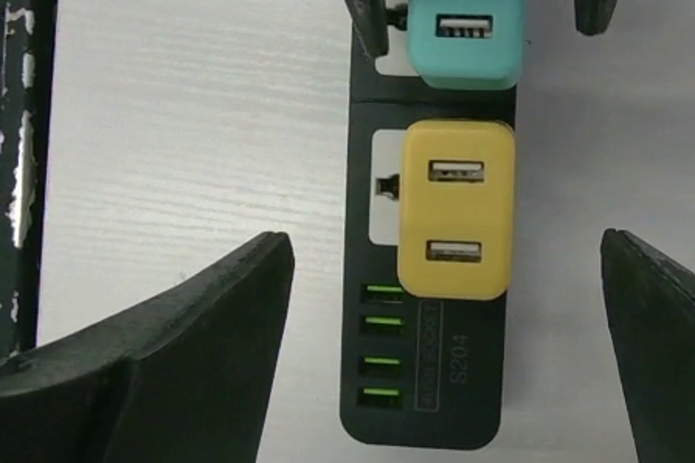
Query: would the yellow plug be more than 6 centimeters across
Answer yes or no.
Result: No.
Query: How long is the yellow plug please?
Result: About 4.0 centimeters.
